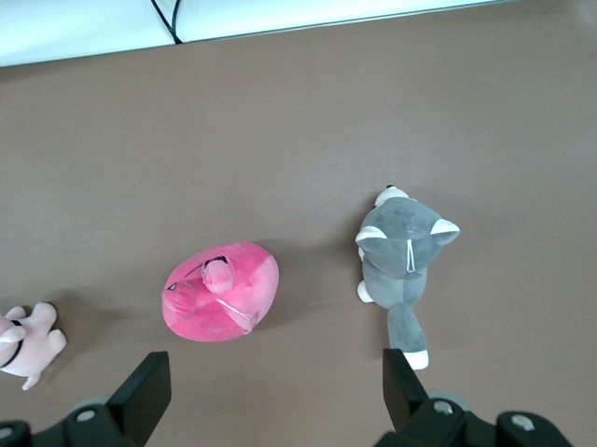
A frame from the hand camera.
Input: Tell me how far into the scene the deep pink plush at <222, 291> sits, measured from the camera. Give it in centimetres.
Output: 47.0
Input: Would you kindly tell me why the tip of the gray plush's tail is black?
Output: Its tail tip is actually white.
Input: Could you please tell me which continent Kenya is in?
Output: Kenya is in Africa.
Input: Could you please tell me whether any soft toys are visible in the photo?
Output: Yes, there are.
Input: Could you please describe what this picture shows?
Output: Three plush toys, one pale pink, one bright pink and one gray and white, lie on a plain brownish surface with black gripper parts at the bottom edge.
